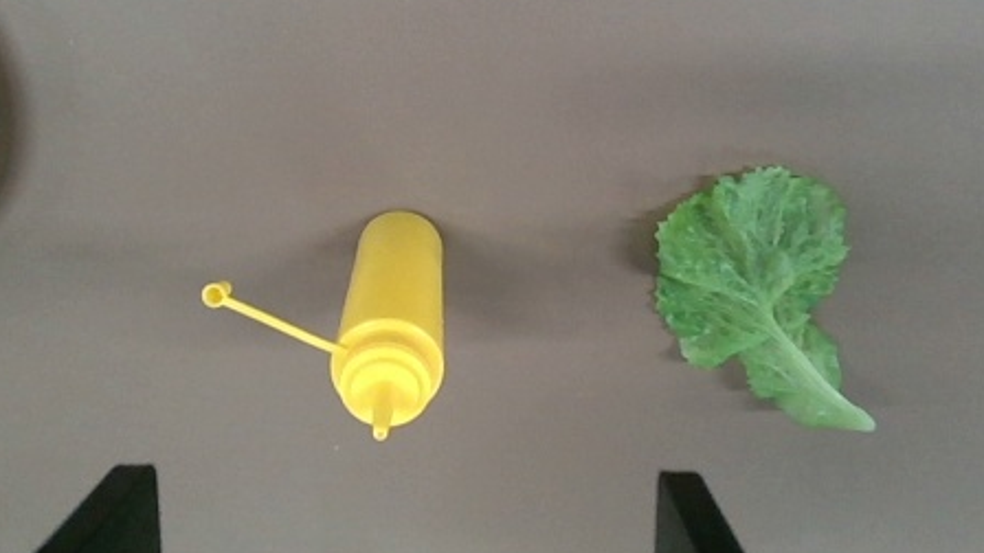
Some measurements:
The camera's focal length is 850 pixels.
<question>fingers to the leaf how far
A rough figure will do.</question>
<answer>I'd put it at 14 inches.</answer>
<question>what depth is the yellow squeeze bottle at 385,358 at
A rough figure will do.</question>
<answer>13 inches or so.</answer>
<question>In this wrist-cam shot, is the yellow squeeze bottle at 385,358 right of the fingers?</question>
<answer>No</answer>
